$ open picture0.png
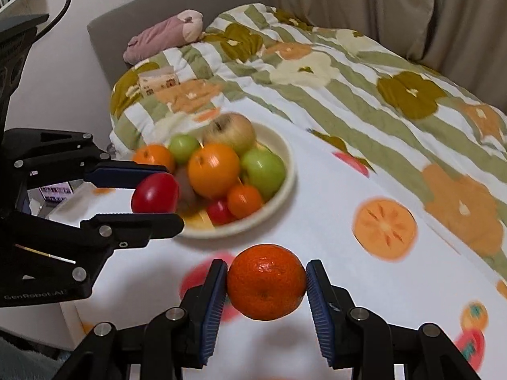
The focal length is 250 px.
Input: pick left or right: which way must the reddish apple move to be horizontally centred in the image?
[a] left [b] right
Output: b
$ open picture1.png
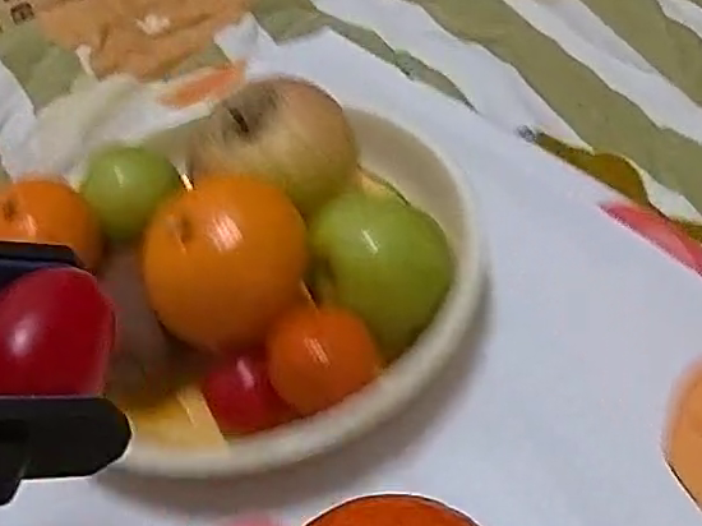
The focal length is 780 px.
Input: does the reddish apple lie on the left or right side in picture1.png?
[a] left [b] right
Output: a
